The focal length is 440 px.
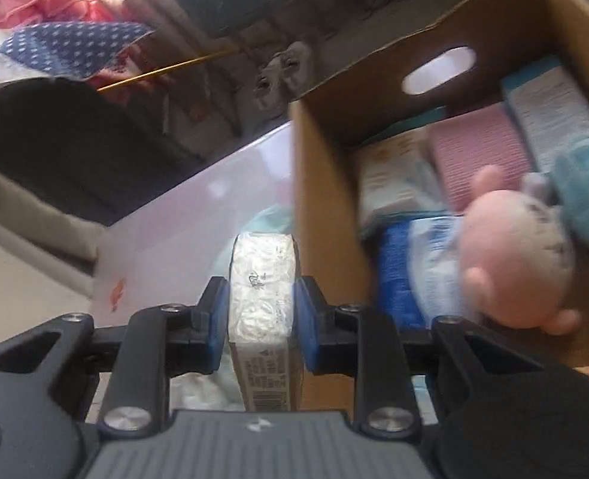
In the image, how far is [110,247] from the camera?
0.828 meters

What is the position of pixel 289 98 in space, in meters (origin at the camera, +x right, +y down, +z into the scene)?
(-0.014, -0.477, 1.459)

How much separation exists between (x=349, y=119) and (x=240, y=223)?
0.220 meters

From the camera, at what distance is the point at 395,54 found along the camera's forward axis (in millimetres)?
428

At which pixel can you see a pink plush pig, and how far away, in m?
(519, 237), 0.295 m

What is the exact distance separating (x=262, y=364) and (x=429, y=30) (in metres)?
0.396

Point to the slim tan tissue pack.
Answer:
[265, 297]

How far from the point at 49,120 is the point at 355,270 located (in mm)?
796

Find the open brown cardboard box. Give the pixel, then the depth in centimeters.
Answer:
[576, 15], 30.2 centimeters

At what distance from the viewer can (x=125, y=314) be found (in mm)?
696

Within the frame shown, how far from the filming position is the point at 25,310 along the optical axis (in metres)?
0.664

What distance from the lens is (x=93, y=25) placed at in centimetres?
92.8

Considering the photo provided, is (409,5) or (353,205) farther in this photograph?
(409,5)

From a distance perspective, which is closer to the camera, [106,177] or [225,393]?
[225,393]

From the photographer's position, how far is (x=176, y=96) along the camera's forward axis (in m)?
1.705

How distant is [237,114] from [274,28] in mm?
357

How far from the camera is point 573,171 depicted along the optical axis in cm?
31.5

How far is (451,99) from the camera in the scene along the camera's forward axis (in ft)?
1.506

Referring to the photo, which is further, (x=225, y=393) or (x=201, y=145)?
(x=201, y=145)

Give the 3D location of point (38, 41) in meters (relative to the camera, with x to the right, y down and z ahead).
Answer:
(-0.593, -0.448, 0.835)
